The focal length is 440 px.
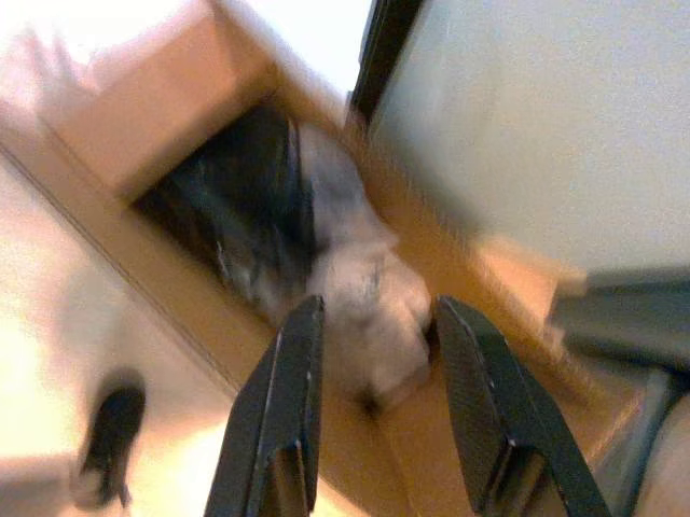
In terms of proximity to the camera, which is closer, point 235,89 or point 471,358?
point 471,358

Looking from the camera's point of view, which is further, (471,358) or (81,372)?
(81,372)

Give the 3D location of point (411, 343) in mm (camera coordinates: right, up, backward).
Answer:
(82, -113, -560)

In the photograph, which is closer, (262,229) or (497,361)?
(497,361)

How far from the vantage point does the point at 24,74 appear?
669 mm

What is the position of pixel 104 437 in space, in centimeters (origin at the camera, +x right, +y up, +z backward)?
(-33.7, -25.5, -60.8)

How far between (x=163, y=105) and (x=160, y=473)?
51.8cm

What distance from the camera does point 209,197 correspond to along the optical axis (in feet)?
1.385

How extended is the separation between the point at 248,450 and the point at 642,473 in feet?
2.131

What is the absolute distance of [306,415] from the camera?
72 mm

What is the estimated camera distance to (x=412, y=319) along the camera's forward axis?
1.802 feet

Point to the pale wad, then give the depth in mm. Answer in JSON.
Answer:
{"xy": [372, 291], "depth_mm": 508}

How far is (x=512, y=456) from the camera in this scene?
0.225 feet

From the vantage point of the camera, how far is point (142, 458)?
61.7 centimetres

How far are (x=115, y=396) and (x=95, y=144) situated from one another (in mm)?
423

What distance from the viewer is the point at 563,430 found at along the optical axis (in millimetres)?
72

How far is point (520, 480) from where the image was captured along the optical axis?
0.230ft

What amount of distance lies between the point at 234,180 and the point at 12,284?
42.9cm
